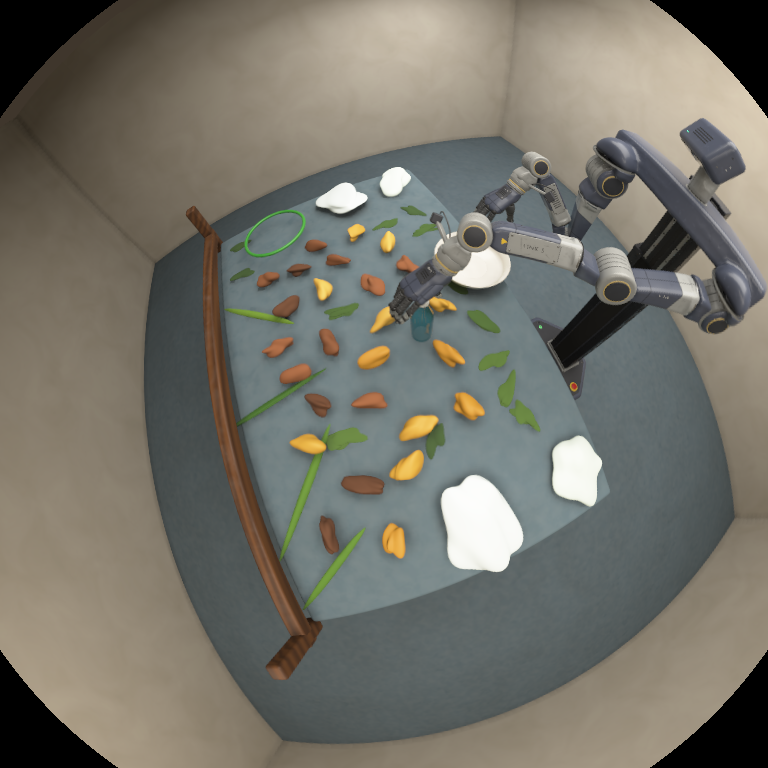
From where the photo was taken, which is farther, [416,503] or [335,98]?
[335,98]

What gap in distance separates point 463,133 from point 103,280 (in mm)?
4043

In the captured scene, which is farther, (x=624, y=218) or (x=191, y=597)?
(x=624, y=218)

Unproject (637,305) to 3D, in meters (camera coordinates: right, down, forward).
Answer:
(0.852, -0.264, 0.648)

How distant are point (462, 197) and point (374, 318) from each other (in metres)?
1.943

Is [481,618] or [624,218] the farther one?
[624,218]

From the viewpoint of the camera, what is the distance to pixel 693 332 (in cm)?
129.5

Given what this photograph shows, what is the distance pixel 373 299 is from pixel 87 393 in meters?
2.076

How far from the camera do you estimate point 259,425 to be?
806 mm

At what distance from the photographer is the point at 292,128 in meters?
1.751

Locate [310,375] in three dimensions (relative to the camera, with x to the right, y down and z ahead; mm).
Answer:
(-220, -25, 822)

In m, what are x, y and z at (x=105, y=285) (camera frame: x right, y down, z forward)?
(-2.452, -0.867, 1.495)

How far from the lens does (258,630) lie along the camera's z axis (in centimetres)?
121.1

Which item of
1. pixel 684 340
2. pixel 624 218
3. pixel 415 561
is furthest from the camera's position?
pixel 624 218

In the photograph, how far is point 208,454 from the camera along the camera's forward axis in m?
1.589

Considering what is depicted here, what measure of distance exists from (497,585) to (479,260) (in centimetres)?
161.2

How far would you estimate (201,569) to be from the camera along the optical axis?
1.359 metres

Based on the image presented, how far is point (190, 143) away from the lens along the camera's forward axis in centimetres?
140.5

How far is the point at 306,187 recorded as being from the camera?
2268 mm

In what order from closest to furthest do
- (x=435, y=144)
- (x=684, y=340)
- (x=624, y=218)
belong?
(x=684, y=340), (x=624, y=218), (x=435, y=144)

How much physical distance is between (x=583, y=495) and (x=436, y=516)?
0.433 meters

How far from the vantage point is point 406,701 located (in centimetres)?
97.2

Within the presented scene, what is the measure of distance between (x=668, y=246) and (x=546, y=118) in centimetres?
272.9
